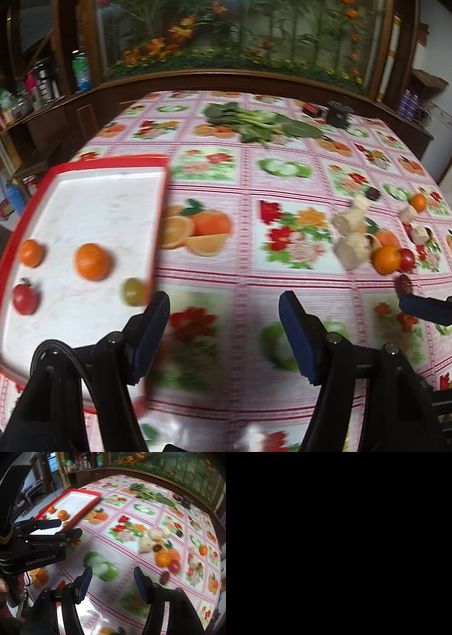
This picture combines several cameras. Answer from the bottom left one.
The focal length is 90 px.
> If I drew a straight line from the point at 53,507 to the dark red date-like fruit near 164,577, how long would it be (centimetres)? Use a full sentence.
Between the point at 53,507 and the dark red date-like fruit near 164,577, the distance is 42.9 centimetres.
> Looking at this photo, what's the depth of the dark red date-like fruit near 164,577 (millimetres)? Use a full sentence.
The z-distance from the camera to the dark red date-like fruit near 164,577 is 146 millimetres.
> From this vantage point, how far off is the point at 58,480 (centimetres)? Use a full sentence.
From the lens, the point at 58,480 is about 252.5 centimetres away.
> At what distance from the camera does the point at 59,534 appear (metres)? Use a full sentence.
The range from the camera to the point at 59,534 is 0.096 metres.
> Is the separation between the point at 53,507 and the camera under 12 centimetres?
no
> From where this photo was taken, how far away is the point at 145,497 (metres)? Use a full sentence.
Seen from the camera, the point at 145,497 lies at a depth of 0.323 metres.
